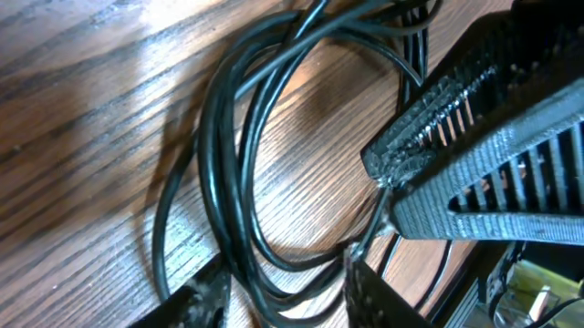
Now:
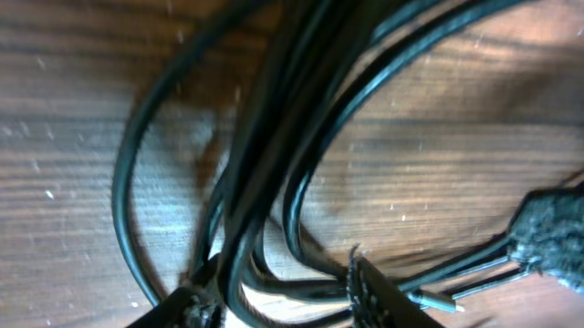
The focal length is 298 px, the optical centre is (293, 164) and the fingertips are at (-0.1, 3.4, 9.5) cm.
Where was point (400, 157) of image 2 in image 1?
[295, 174]
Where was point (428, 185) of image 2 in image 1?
[326, 172]
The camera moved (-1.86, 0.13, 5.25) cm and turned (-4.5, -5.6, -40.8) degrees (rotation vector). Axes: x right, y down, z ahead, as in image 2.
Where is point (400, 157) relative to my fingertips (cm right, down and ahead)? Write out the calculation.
Match in image 1: (295, 174)
Lens distortion: small
With the camera's turn undone = (295, 174) rotated by (4.5, 5.6, 40.8) degrees = (323, 161)
Disparity in x = 323 − 400 = -77 px
Pixels from centre = 323 − 293 = 30 px
Depth = (focal length × move right − pixels from centre × move ahead) ÷ disparity = (298 × (-1.86) − 30 × 5.25) ÷ (-77) = (-554.28 − 157.5) ÷ (-77) = -711.78 ÷ (-77) = 9.2 cm
Right of the camera = (x − centre x) × depth ÷ focal length = (400 − 293) × 9.2 ÷ 298 = 3.3 cm
Down from the camera = (y − centre y) × depth ÷ focal length = (157 − 164) × 9.2 ÷ 298 = -0.2 cm
From the fingertips = (right, down, depth) − fingertips = (3.3, -0.2, 9.2) − (-0.1, 3.4, 9.5) = (3.4, -3.6, -0.3) cm
Between the fingers? no
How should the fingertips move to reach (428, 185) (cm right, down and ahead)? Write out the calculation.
Match in image 1: (326, 172)
Lens distortion: small
With the camera's turn undone = (326, 172) rotated by (4.5, 5.6, 40.8) degrees = (348, 180)
Disparity in x = 348 − 428 = -80 px
Pixels from centre = 348 − 293 = 55 px
Depth = (focal length × move right − pixels from centre × move ahead) ÷ disparity = (298 × (-1.86) − 55 × 5.25) ÷ (-80) = (-554.28 − 288.75) ÷ (-80) = -843.03 ÷ (-80) = 10.5 cm
Right of the camera = (x − centre x) × depth ÷ focal length = (428 − 293) × 10.5 ÷ 298 = 4.8 cm
Down from the camera = (y − centre y) × depth ÷ focal length = (185 − 164) × 10.5 ÷ 298 = 0.7 cm
From the fingertips = (right, down, depth) − fingertips = (4.8, 0.7, 10.5) − (-0.1, 3.4, 9.5) = (4.9, -2.7, 1.0) cm
Between the fingers? no
